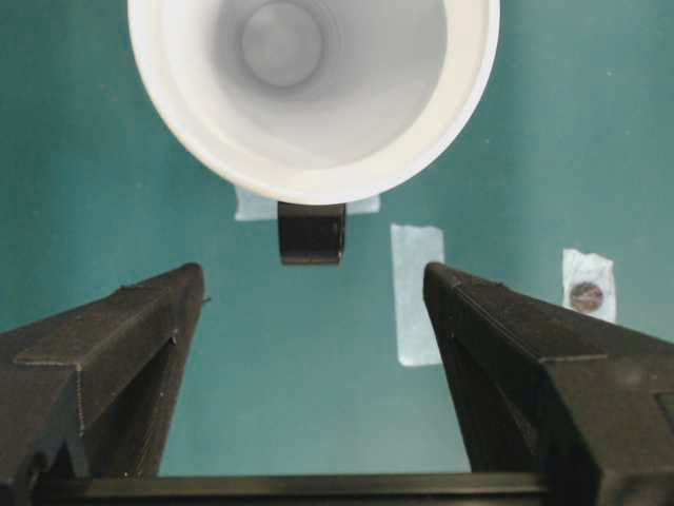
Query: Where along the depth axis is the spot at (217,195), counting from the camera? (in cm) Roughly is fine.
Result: 23 centimetres
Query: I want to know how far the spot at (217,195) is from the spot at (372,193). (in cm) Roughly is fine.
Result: 9 centimetres
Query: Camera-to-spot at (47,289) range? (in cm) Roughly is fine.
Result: 24 centimetres
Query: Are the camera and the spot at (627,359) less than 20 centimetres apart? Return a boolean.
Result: True
